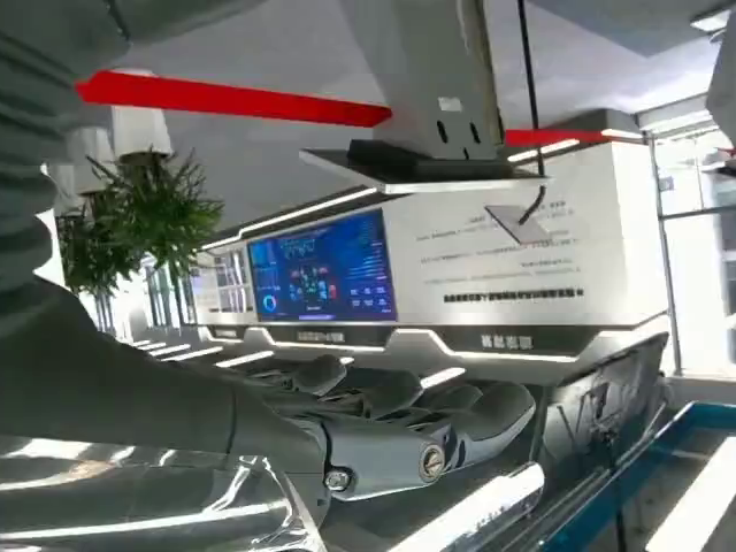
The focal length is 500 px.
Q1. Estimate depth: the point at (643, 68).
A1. 3.74 m

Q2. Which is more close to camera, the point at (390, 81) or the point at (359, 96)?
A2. the point at (390, 81)

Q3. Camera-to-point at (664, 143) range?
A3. 5.04 m

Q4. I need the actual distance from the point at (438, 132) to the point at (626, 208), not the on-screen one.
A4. 4.51 m

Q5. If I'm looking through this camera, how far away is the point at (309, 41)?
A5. 2.70 m

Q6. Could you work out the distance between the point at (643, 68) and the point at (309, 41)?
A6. 2.66 m

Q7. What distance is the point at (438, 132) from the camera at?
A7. 1.01 m

